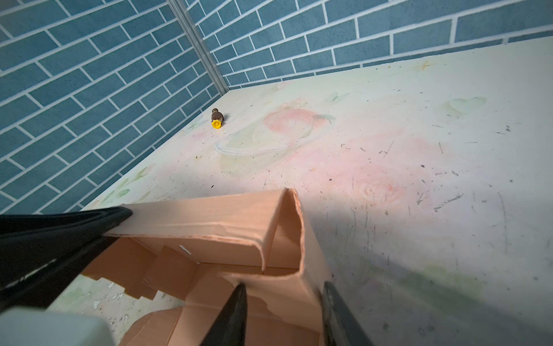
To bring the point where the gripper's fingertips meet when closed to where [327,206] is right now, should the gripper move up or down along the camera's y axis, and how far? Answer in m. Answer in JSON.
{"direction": "up", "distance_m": 0.024}

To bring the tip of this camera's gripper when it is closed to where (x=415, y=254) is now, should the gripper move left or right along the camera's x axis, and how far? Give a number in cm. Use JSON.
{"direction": "right", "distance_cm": 10.6}

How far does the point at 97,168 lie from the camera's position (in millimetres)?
579

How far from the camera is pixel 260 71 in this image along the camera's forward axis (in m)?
0.630

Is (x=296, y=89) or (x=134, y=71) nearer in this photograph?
(x=296, y=89)

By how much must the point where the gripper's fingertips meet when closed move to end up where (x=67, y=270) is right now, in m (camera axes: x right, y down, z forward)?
(-0.107, -0.008, 0.003)

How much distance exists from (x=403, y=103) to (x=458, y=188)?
160 millimetres

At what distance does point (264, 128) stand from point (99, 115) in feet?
1.690

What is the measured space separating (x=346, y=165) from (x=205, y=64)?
2.403ft

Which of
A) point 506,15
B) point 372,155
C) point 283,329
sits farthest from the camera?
point 506,15

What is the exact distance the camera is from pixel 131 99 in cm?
60.6

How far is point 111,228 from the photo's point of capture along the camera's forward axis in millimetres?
119

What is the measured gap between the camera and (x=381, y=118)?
0.282 meters

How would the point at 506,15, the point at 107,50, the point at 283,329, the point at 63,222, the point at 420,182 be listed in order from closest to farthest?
the point at 63,222 → the point at 283,329 → the point at 420,182 → the point at 506,15 → the point at 107,50

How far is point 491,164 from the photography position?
17.7 cm

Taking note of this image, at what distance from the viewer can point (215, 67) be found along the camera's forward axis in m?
0.750

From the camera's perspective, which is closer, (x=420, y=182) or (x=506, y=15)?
(x=420, y=182)

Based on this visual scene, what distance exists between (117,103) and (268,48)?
47.8cm

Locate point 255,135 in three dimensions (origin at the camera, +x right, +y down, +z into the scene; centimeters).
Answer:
(-5.4, -9.0, 41.0)

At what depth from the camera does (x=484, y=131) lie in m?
0.204

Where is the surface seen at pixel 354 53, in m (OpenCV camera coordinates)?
(0.160, -0.261, 0.428)

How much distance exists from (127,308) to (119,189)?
1.298 ft

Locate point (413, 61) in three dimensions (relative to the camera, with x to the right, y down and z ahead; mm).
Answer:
(242, -206, 357)

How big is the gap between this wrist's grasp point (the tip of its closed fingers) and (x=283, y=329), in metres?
0.084

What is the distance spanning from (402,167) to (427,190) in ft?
0.119

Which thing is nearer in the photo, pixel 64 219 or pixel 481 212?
pixel 64 219

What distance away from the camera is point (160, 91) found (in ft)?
2.159
